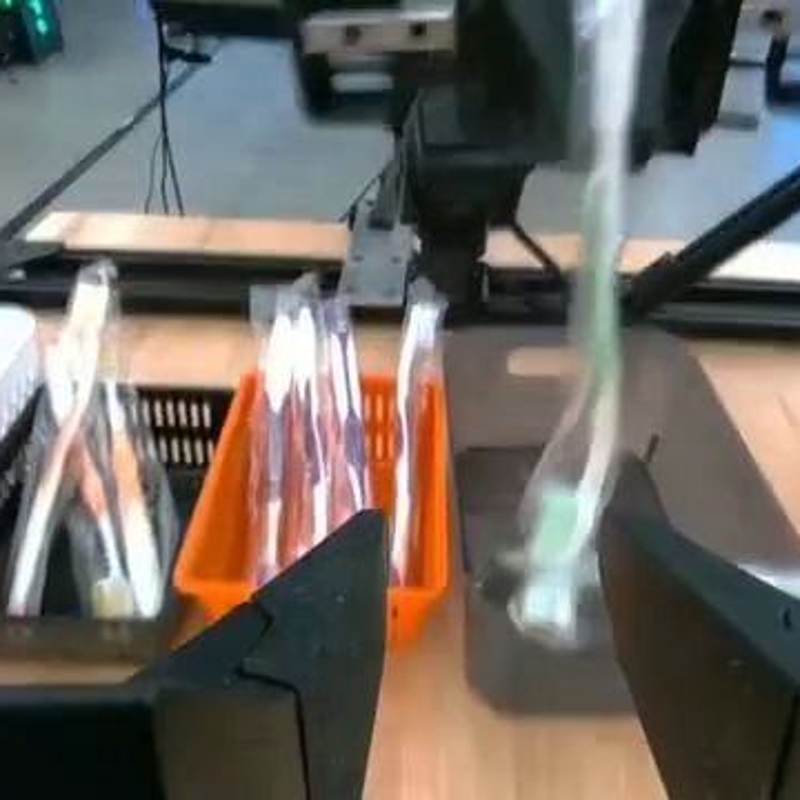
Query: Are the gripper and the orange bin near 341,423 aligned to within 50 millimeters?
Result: nope
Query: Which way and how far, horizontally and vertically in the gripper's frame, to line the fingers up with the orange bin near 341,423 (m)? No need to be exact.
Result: Move the gripper 0.05 meters left and 0.08 meters down.
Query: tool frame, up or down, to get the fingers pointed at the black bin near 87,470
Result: For pointing at the black bin near 87,470, the required vertical shift in the end effector's frame is down.
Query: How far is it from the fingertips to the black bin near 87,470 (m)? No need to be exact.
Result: It measures 0.30 meters.
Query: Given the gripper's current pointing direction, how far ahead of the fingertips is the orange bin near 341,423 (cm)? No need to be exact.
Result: Around 26 centimeters forward.
